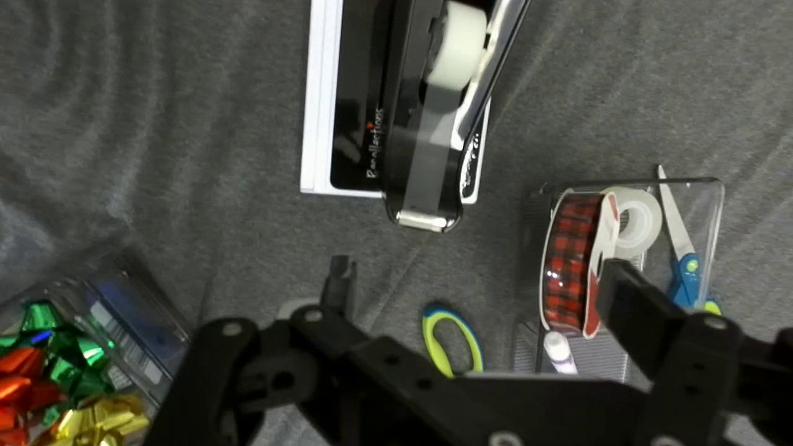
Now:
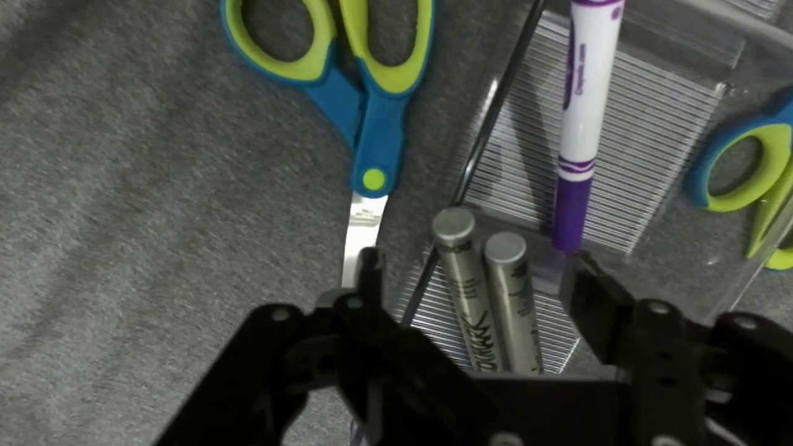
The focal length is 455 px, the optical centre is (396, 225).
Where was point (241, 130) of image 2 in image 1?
hidden
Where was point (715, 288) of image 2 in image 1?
hidden
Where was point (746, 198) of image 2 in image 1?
hidden
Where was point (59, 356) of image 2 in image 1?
out of view
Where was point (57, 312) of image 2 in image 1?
out of view
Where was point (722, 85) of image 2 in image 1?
hidden
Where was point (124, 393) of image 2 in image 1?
out of view
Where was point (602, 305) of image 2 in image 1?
on the gripper
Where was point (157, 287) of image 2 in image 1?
out of view
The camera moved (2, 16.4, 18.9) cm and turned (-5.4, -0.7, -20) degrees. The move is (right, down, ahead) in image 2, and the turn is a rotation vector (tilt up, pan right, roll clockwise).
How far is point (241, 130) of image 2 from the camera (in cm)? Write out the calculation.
Same point in image 1: hidden, so can't triangulate
Depth ≈ 20.0 cm
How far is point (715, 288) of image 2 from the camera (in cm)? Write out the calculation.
Same point in image 1: hidden, so can't triangulate
Depth ≈ 25.4 cm
